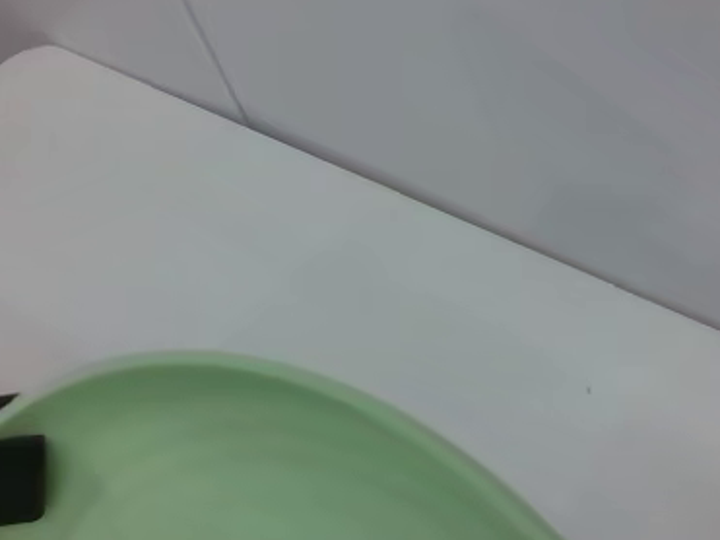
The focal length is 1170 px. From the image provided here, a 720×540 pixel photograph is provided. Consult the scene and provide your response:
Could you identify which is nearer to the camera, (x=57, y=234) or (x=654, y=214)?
(x=654, y=214)

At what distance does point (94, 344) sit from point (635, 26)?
12.85 inches

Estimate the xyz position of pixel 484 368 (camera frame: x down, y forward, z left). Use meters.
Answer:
(0.042, 0.500, -0.053)

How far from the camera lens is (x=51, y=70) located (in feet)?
2.514

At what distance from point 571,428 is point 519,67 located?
0.145 metres

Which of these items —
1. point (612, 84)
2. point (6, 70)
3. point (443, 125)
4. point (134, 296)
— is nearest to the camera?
point (612, 84)

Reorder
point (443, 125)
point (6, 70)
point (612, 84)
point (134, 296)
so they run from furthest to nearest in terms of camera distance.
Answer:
point (6, 70)
point (134, 296)
point (443, 125)
point (612, 84)

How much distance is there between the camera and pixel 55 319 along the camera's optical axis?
1.989 ft

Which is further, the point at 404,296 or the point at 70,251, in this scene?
the point at 70,251

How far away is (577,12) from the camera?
1.256ft

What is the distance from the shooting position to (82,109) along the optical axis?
0.727 metres

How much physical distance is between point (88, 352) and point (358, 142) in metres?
0.167

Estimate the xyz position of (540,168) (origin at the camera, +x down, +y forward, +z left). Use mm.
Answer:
(-42, 475, -74)

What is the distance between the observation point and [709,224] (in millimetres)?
424

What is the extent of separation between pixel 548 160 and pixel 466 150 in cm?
5.0

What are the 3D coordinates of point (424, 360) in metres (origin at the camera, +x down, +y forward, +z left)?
(0.040, 0.513, -0.028)

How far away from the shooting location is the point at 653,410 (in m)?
0.460

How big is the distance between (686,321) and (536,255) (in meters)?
0.079

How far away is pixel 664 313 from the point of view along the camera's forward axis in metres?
0.489

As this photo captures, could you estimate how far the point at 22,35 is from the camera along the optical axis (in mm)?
793

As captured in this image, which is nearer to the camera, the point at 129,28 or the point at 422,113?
the point at 422,113

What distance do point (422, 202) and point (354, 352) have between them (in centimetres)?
9.3

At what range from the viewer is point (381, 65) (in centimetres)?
50.2
